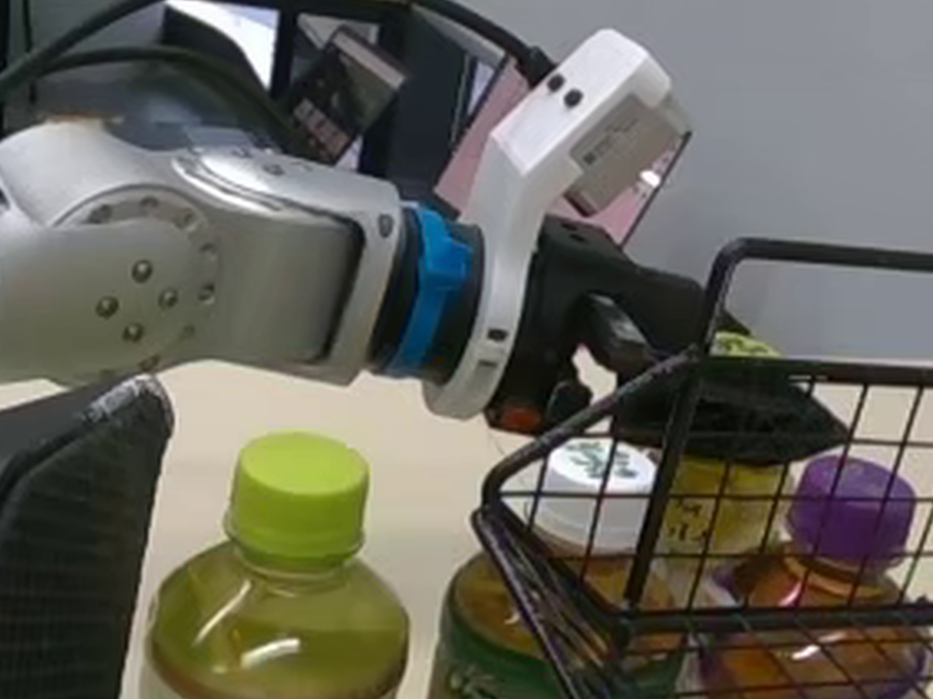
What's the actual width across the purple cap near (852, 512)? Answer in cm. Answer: 2.8 centimeters
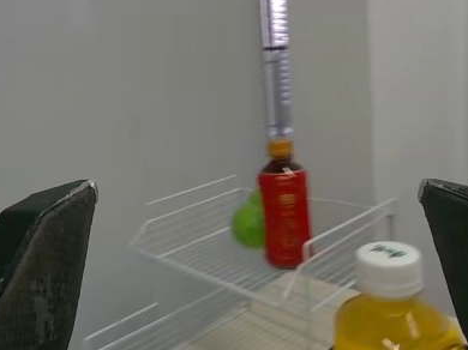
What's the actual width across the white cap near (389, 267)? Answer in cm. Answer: 2.9 centimeters
